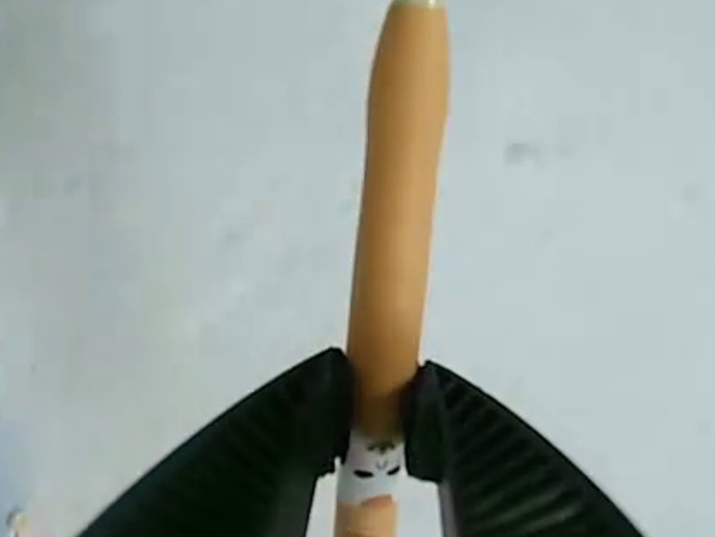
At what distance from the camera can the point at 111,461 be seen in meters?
0.235

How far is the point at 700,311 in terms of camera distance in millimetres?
342

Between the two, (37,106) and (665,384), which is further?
(665,384)

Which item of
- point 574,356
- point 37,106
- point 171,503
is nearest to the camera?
point 171,503

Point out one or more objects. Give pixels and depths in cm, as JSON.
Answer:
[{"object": "orange pen", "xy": [401, 166], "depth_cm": 12.7}, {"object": "table", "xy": [99, 47], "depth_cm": 23.1}]

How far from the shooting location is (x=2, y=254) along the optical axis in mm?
222

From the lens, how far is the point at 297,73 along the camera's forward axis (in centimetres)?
25.7

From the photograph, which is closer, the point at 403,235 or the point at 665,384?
the point at 403,235

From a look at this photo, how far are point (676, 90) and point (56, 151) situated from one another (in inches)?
9.95

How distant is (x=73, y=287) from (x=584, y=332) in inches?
7.64

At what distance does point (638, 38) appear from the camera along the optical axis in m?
0.323

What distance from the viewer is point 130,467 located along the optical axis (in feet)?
0.779

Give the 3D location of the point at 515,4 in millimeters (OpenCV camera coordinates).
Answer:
(61, -102, 295)

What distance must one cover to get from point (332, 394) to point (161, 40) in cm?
15.4

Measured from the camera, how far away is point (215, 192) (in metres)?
0.247

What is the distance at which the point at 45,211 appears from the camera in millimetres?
226

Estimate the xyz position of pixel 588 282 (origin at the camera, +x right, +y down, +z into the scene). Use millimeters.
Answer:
(95, 6, 314)

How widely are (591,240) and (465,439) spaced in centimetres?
21.8
